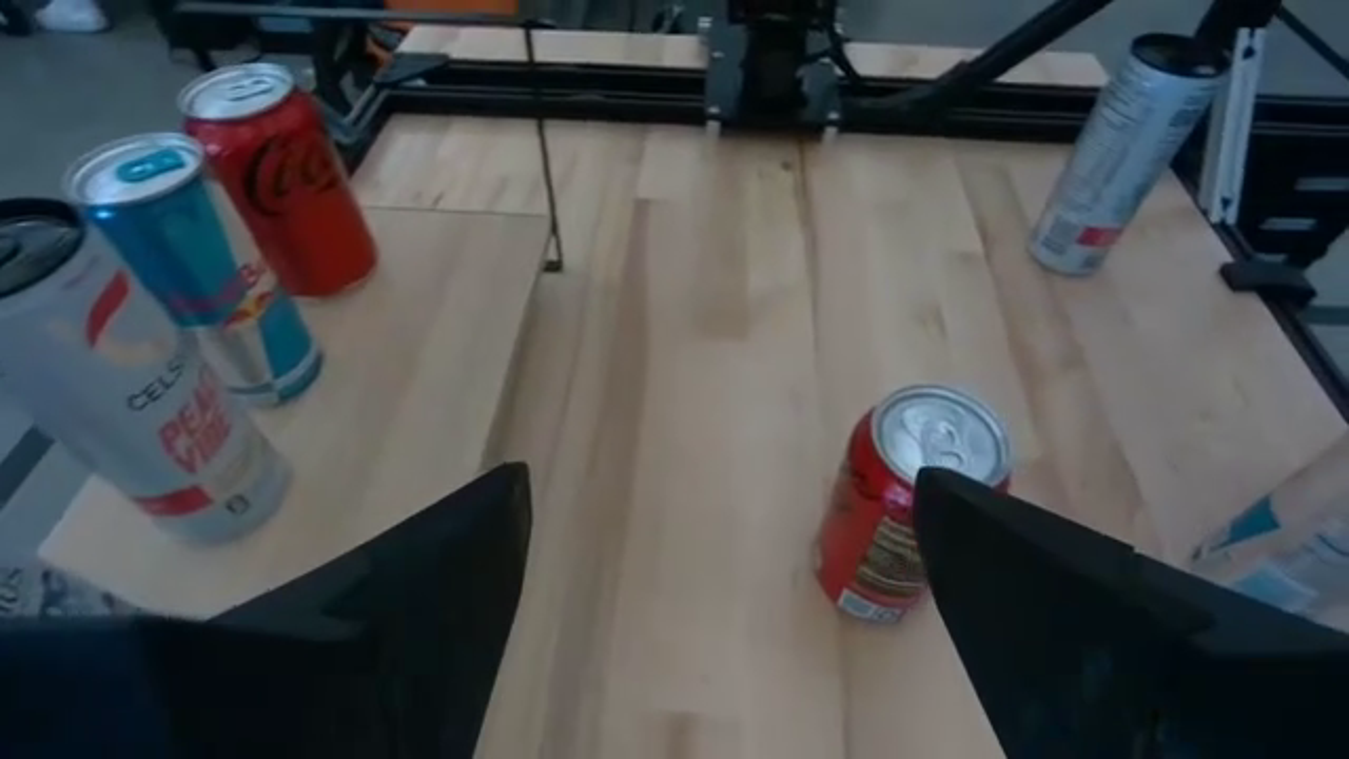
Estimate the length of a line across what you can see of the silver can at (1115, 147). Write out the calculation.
Actual size ≈ 5.6 cm
Edges: (1085, 127), (1159, 175)
Apparent size = √((1159 - 1085)² + (175 - 127)²) = 88 px
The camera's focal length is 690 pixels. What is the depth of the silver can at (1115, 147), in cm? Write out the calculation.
Distance = focal length · actual size / apparent size = 690 · 5.6 / 88 = 43.9 cm
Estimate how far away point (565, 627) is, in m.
0.342
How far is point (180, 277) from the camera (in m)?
0.297
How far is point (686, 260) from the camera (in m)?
0.520
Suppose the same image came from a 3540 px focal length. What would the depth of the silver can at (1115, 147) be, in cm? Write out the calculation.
Distance = focal length · actual size / apparent size = 3540 · 5.6 / 88 = 225.3 cm
